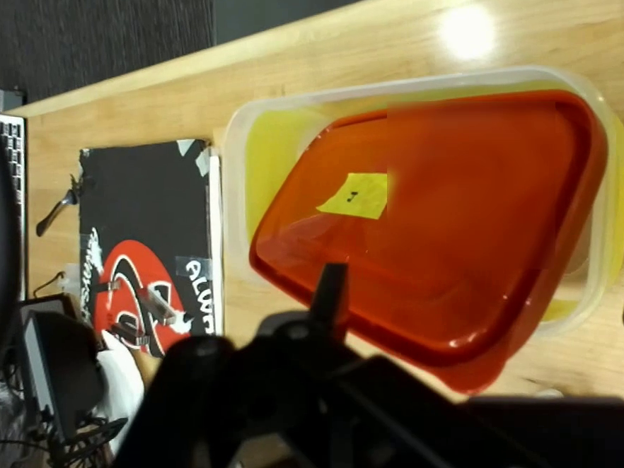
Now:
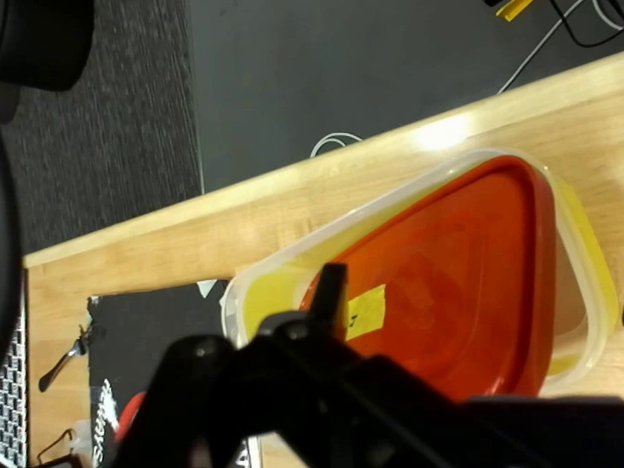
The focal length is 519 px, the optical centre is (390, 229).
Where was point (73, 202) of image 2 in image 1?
[87, 70]
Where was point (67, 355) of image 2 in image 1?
[60, 203]
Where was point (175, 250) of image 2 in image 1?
[160, 108]
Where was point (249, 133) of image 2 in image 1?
[266, 17]
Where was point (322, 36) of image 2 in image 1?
out of view
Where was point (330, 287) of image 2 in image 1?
on the gripper
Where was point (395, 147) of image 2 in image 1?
[370, 16]
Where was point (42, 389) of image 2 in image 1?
[38, 234]
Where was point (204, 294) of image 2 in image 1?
[183, 152]
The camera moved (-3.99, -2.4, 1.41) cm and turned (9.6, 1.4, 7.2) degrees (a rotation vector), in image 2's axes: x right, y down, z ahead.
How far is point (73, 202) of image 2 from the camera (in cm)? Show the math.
Same point in image 1: (87, 70)
Lens distortion: small
Without the rotation = (87, 70) rotated by (-9.6, -1.4, -7.2) degrees = (67, 198)
Shift in x = 67 − 73 = -6 px, too small to triangulate
Estimated depth ≈ 285.2 cm
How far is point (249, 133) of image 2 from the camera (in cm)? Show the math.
Same point in image 1: (266, 17)
Lens distortion: small
Without the rotation = (266, 17) rotated by (-9.6, -1.4, -7.2) degrees = (240, 128)
Shift in x = 240 − 249 = -9 px, too small to triangulate
Estimated depth ≈ 194.9 cm
